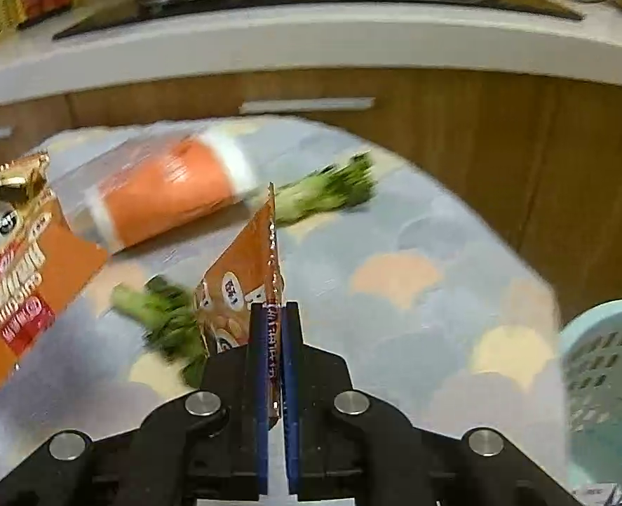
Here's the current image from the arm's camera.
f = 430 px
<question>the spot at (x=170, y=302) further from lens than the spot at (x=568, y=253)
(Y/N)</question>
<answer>N</answer>
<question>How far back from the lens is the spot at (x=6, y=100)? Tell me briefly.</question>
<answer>About 44.1 cm from the camera.</answer>
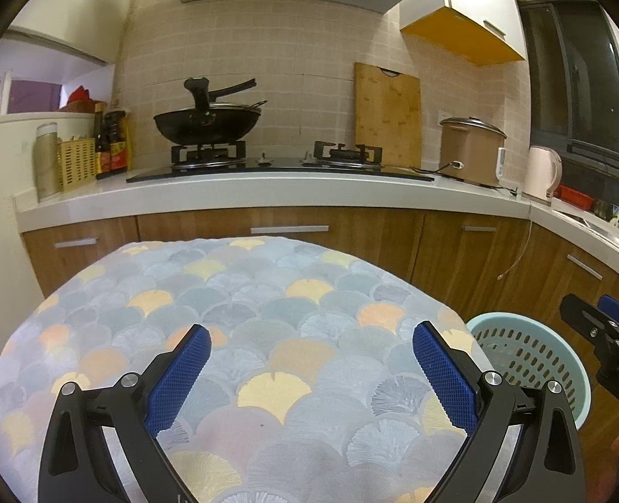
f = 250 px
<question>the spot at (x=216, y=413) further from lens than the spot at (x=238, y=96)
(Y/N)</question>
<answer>N</answer>
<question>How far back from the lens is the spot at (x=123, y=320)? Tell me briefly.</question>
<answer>About 21.9 cm from the camera.</answer>
